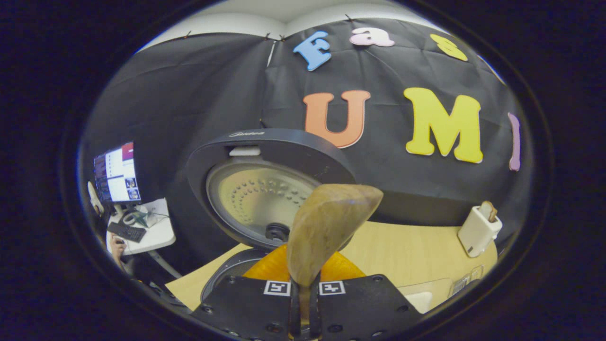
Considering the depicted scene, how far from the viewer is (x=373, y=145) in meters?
0.59

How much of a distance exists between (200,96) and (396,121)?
3.008 feet

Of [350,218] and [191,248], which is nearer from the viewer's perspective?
[350,218]

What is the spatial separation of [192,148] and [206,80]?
1.366ft

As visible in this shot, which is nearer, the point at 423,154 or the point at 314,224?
the point at 314,224

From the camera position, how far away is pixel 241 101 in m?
0.73

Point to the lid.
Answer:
(255, 199)

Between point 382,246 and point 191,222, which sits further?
point 191,222

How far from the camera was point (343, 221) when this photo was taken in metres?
0.07

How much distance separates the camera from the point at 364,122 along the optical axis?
590 mm

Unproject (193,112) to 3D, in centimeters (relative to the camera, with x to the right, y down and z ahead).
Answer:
(-52.1, -39.9, 54.1)

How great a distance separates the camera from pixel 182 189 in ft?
2.08

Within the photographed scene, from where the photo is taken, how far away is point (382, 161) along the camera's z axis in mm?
584

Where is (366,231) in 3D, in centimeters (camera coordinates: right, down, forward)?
(26.0, 21.3, 56.1)

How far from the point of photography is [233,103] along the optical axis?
2.302ft

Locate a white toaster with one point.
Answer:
[478,229]

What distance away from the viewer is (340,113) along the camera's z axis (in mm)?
640

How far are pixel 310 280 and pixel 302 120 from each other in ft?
2.65

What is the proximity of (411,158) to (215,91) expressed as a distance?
1.00 meters
